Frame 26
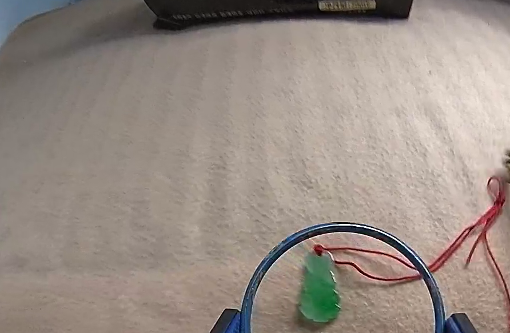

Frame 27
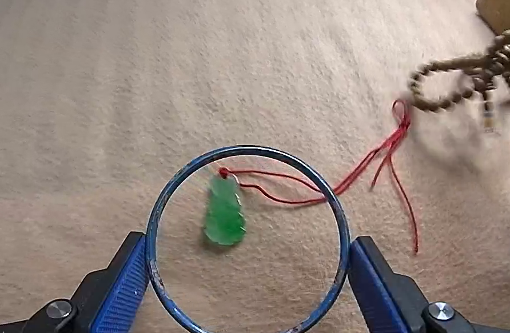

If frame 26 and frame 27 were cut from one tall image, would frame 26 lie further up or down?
up
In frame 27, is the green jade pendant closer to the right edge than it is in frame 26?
no
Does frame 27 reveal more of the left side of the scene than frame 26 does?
no
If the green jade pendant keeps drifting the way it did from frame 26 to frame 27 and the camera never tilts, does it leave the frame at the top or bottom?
top
